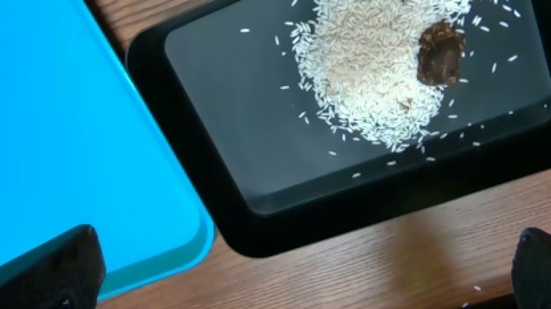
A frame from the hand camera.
forward reach from the jaw tips to the black tray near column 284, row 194: 21.2 cm.
the black tray left/right from fingers: Left by 1.8 cm.
